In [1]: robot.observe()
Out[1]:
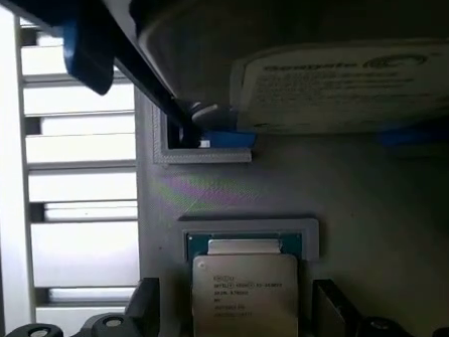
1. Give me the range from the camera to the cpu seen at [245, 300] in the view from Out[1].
15.7 cm
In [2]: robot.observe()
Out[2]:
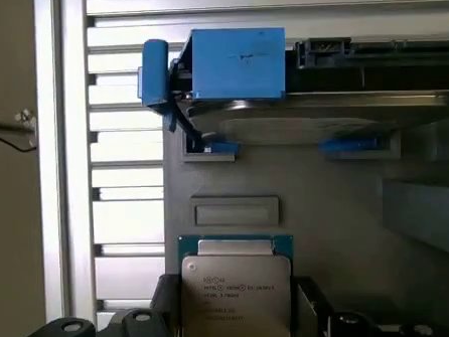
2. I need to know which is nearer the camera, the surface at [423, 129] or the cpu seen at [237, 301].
The cpu seen at [237, 301]
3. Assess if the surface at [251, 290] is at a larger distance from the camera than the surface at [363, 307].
No
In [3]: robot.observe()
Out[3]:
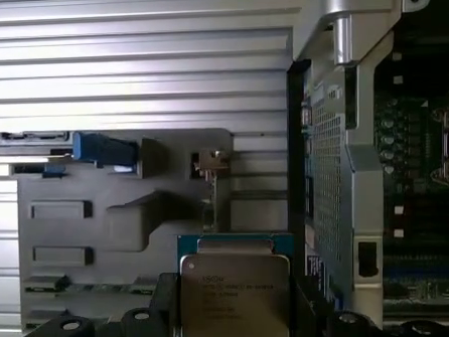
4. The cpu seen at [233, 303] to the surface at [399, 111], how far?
30.0 cm
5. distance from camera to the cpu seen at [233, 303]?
13.5 cm
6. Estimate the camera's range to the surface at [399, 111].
37.1 cm
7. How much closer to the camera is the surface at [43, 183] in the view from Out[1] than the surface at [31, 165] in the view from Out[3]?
19.6 cm
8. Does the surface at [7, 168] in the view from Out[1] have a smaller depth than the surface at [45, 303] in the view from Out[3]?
Yes
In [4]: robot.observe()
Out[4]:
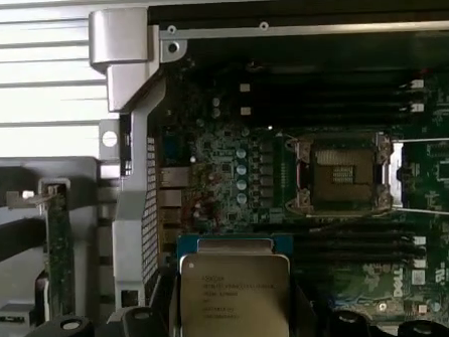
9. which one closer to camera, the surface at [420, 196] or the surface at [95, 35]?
The surface at [95, 35]
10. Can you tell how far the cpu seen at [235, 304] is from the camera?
13.5 cm
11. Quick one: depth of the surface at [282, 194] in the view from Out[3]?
39.4 cm
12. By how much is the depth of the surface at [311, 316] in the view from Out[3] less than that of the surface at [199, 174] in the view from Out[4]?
25.3 cm
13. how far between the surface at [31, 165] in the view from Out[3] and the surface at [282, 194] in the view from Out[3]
24.6 cm
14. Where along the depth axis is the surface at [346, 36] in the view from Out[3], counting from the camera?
22.9 cm
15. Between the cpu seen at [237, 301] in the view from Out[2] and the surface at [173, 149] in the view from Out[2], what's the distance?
14.7 cm
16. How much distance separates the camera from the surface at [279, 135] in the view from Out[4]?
36.6 cm
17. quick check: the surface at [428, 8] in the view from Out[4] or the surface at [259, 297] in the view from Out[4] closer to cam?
The surface at [259, 297] in the view from Out[4]
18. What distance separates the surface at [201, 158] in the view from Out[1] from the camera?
13.4 cm
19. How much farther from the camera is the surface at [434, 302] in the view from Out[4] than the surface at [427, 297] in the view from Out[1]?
19.5 cm
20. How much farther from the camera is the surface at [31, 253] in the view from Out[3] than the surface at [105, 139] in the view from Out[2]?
11.5 cm
